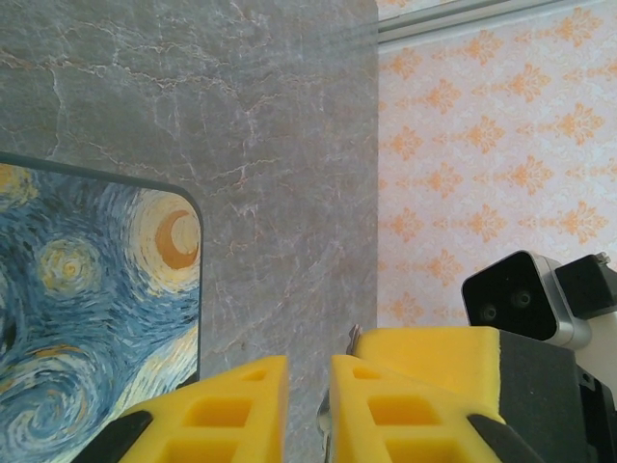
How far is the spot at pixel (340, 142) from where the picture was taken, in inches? 18.2 in or so.
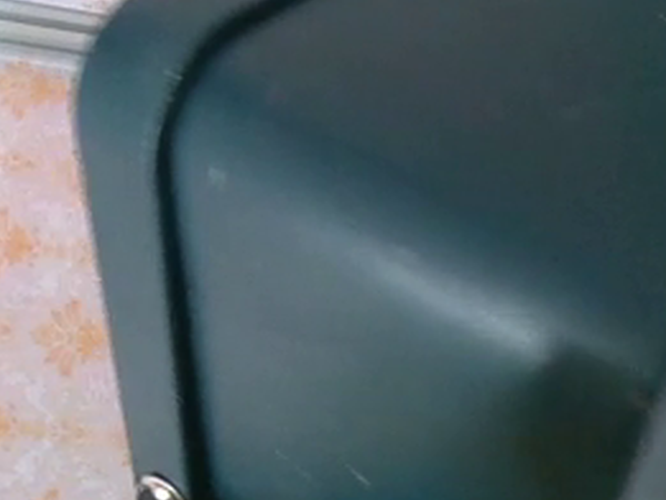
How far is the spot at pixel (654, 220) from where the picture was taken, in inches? 3.9 in or so.
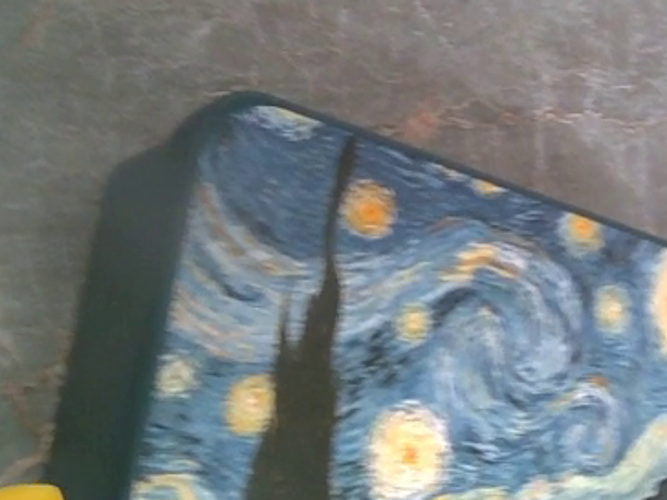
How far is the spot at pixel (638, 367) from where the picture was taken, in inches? 7.9 in or so.
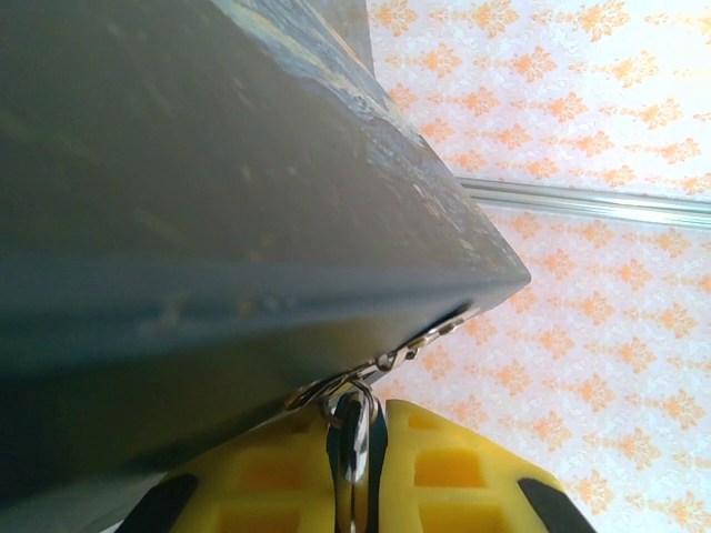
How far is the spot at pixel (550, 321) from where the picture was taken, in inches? 29.0 in or so.
